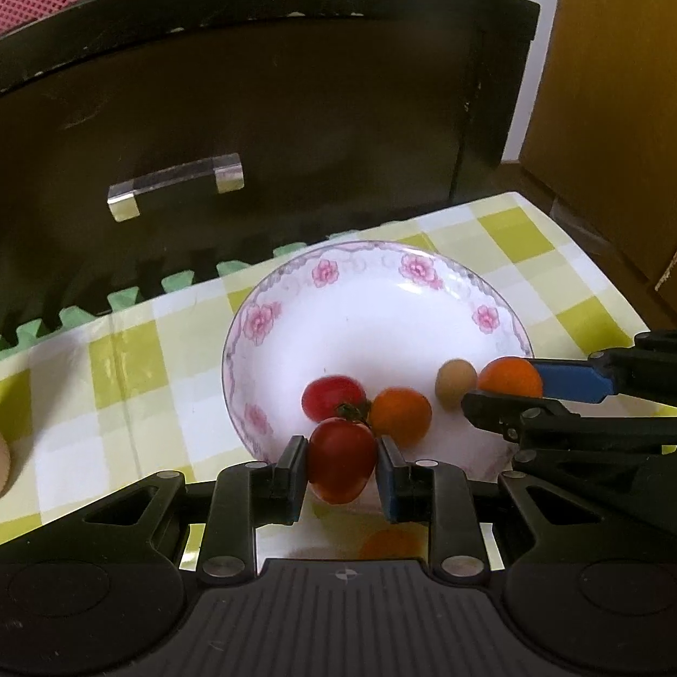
<question>I'd like the real length of the red tomato at (333, 396), please. Answer in metres. Reply in plain English.</question>
<answer>The real-world length of the red tomato at (333, 396) comes to approximately 0.034 m.</answer>
<question>Would you mind estimating how wide the red tomato at (333, 396) is in metres? Reply in plain English.</question>
<answer>The breadth of the red tomato at (333, 396) is about 0.019 m.</answer>
<question>Give an estimate of the distance between the red tomato at (333, 396) and the small greenish-brown fruit at (455, 381). Answer in metres. Reply in plain English.</question>
<answer>From the red tomato at (333, 396) to the small greenish-brown fruit at (455, 381) it is 0.070 m.</answer>
<question>Can you tell how far the small greenish-brown fruit at (455, 381) is from the camera in metres? Reply in plain English.</question>
<answer>The camera depth at the small greenish-brown fruit at (455, 381) is 0.224 m.</answer>
<question>What distance is there between the white plate at (379, 318) and the dark cabinet at (293, 122) in metres? Reply in plain English.</question>
<answer>Between the white plate at (379, 318) and the dark cabinet at (293, 122), the distance is 0.146 m.</answer>
<question>Say the depth of the dark cabinet at (293, 122). Answer in metres. Reply in plain English.</question>
<answer>In camera coordinates, the dark cabinet at (293, 122) has a depth of 0.238 m.</answer>
